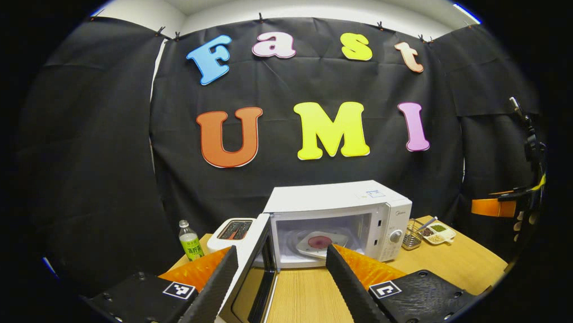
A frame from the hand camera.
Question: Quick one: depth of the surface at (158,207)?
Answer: The surface at (158,207) sits about 0.650 m away.

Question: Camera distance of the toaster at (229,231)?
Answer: I'd estimate 0.456 m.

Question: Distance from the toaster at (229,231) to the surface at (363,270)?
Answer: Looks like 0.448 m.

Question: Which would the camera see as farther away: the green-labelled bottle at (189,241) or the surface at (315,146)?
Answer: The surface at (315,146) is further away.

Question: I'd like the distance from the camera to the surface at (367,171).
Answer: Somewhere near 0.773 m.

